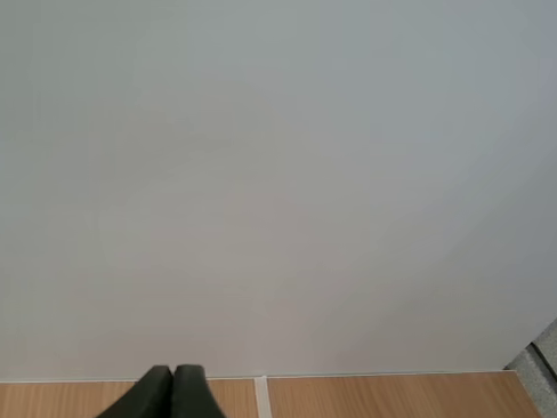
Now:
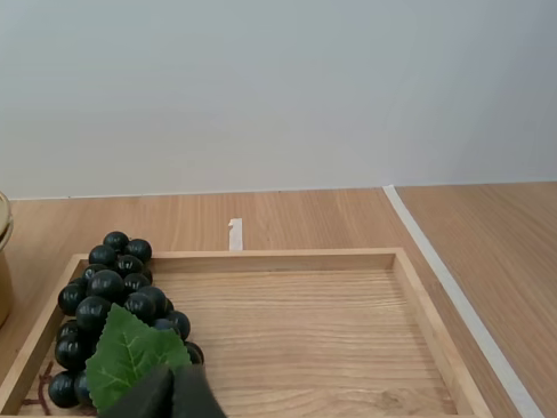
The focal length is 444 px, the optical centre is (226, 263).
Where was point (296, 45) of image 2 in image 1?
[144, 264]
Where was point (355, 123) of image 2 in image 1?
[222, 327]
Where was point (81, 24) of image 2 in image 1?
out of view
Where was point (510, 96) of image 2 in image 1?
[395, 312]
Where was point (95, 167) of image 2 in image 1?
out of view
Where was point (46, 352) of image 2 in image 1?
out of view
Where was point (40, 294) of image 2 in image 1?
out of view
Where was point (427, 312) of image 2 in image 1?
out of view
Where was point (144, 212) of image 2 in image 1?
out of view
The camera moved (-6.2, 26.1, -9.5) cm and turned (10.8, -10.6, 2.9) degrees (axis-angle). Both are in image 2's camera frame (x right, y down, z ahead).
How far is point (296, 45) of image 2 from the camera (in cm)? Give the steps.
In image 1: (144, 264)
Lens distortion: small
Corrected for the turn = (144, 264) rotated by (-10.8, 10.6, -2.9) degrees = (229, 350)
Shift in y = 350 - 45 = 305 px
Pixels from centre = 350 - 263 = 87 px
Depth = (focal length · move down - pixels from centre · move ahead) / shift = (444 · 26.1 - 87 · (-9.5)) / 305 = (11588.4 - (-826.5)) / 305 = 12414.9 / 305 = 40.7 cm
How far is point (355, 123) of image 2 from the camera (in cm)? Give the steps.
In image 1: (222, 327)
Lens distortion: small
Corrected for the turn = (222, 327) rotated by (-10.8, 10.6, -2.9) degrees = (313, 416)
Shift in y = 416 - 123 = 293 px
Pixels from centre = 416 - 263 = 153 px
Depth = (focal length · move down - pixels from centre · move ahead) / shift = (444 · 26.1 - 153 · (-9.5)) / 293 = (11588.4 - (-1453.5)) / 293 = 13041.9 / 293 = 44.5 cm
